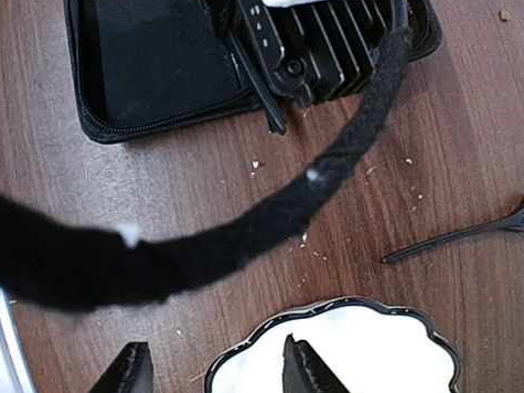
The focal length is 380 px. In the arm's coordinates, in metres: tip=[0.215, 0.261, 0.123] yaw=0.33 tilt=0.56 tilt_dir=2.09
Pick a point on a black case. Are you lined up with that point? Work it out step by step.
Black case: at (152, 70)
Spot straight below the gripper: (240, 283)
Error right in the image ≈ -0.042 m
Error up in the image ≈ 0.118 m
Image right, in the arm's axes = (cos(yaw), sin(yaw)) = (cos(0.33), sin(0.33)) = (0.946, 0.324)
Image up, in the arm's axes = (-sin(yaw), cos(yaw)) = (-0.324, 0.946)
Move = error right × image right + error up × image up = -0.042 × (0.946, 0.324) + 0.118 × (-0.324, 0.946) = (-0.078, 0.098) m
Target = tip + move = (0.215, 0.261) + (-0.078, 0.098) = (0.137, 0.359) m
Distance to move = √((-0.078)² + 0.098²) = 0.125 m
Lined up (within 0.02 m)? 0.125 ≥ 0.02, so no
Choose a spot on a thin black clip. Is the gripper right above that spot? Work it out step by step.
Thin black clip: at (517, 222)
Spot straight below the gripper: (240, 283)
Error right in the image ≈ 0.172 m
Error up in the image ≈ 0.025 m
Image right, in the arm's axes = (cos(yaw), sin(yaw)) = (cos(0.33), sin(0.33)) = (0.946, 0.324)
Image up, in the arm's axes = (-sin(yaw), cos(yaw)) = (-0.324, 0.946)
Move = error right × image right + error up × image up = 0.172 × (0.946, 0.324) + 0.025 × (-0.324, 0.946) = (0.155, 0.079) m
Target = tip + move = (0.215, 0.261) + (0.155, 0.079) = (0.370, 0.340) m
Distance to move = √(0.155² + 0.079²) = 0.174 m
Lined up (within 0.02 m)? 0.174 ≥ 0.02, so no
